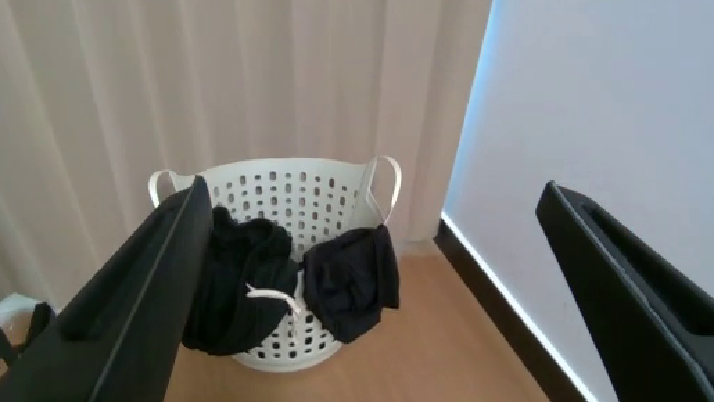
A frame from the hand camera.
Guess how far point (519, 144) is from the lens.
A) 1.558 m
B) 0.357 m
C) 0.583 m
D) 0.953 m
D) 0.953 m
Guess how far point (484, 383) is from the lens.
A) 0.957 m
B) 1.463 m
A) 0.957 m
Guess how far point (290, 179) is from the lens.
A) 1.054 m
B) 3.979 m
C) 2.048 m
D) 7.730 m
A) 1.054 m
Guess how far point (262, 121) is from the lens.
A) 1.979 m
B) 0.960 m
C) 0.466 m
B) 0.960 m
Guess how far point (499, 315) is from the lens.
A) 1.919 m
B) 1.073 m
B) 1.073 m
